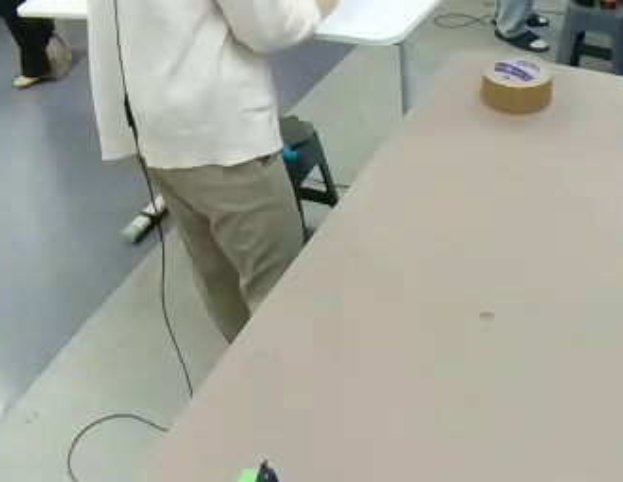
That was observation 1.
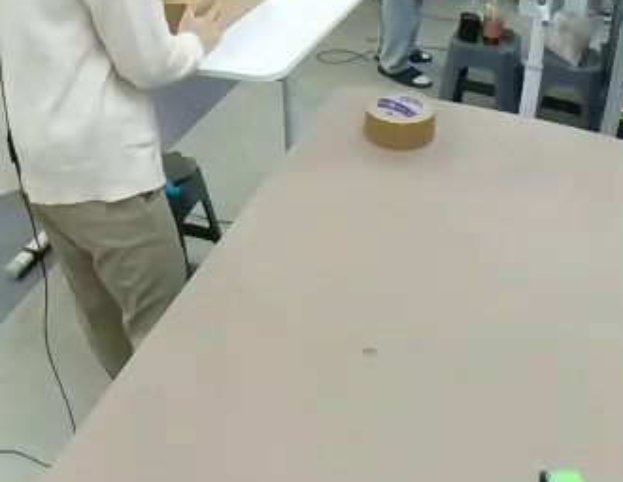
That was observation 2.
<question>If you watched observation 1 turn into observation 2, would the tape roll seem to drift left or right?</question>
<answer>left</answer>
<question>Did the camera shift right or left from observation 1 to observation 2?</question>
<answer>right</answer>
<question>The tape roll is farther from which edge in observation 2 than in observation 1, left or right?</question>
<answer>right</answer>
